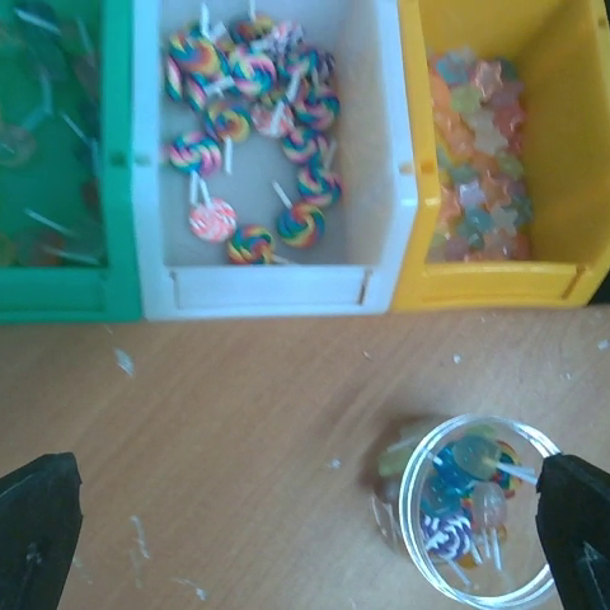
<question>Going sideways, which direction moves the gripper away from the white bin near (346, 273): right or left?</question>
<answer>Left.</answer>
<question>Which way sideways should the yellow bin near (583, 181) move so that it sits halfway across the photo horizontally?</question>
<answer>Left.</answer>
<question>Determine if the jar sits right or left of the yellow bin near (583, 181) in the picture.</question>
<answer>Left.</answer>
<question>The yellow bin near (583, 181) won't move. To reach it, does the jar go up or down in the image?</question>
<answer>Up.</answer>
